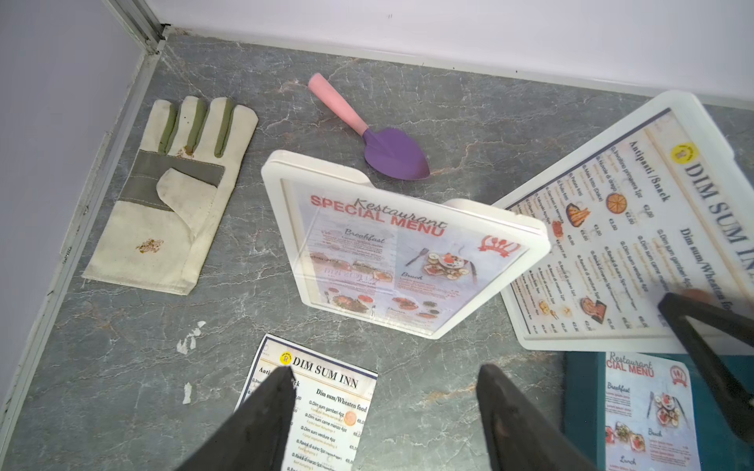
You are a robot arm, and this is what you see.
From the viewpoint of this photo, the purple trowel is 385 millimeters away.
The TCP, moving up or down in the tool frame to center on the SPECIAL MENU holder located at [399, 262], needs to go 20 millimeters down.
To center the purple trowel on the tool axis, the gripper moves 21 millimeters right and 8 millimeters up.
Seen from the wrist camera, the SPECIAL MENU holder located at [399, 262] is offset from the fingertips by 14 millimeters right.
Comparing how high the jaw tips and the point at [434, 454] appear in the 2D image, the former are higher.
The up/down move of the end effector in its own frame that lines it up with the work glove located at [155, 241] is 72 millimeters down.
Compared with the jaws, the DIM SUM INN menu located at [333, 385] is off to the left.
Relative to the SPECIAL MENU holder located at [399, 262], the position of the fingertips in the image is lower.
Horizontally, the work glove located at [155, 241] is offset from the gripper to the left.
